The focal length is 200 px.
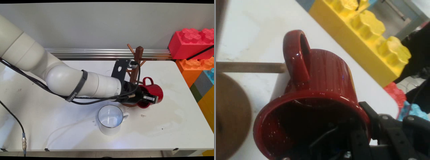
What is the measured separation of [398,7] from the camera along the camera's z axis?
113.7 cm

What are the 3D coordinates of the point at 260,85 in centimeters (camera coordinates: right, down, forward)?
(-10.8, 1.0, 35.3)

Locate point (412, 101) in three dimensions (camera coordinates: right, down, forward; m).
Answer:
(0.379, 0.093, 0.864)

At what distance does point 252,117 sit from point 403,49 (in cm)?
69.3

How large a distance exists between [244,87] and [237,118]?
0.060 metres

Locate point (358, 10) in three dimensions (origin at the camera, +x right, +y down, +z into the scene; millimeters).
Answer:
(152, -302, 885)

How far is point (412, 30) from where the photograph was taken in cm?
116.7

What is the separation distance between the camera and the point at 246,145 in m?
0.291

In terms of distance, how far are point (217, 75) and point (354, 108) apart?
0.249 meters

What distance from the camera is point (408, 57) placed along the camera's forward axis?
2.676 feet

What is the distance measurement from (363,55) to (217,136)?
643 mm

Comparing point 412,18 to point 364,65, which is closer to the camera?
point 364,65

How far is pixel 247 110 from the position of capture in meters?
0.309

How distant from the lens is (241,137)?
28.5cm

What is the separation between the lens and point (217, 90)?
300 millimetres

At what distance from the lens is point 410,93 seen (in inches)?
39.76

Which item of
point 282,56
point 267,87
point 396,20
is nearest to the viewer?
point 267,87

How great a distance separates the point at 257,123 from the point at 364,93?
369mm

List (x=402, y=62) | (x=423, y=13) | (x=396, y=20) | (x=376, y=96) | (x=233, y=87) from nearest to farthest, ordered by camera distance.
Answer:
1. (x=233, y=87)
2. (x=376, y=96)
3. (x=402, y=62)
4. (x=423, y=13)
5. (x=396, y=20)

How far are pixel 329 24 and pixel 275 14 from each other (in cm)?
38.3

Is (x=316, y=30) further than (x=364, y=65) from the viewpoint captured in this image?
No

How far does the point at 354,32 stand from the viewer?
789 mm

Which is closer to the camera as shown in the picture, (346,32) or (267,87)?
(267,87)
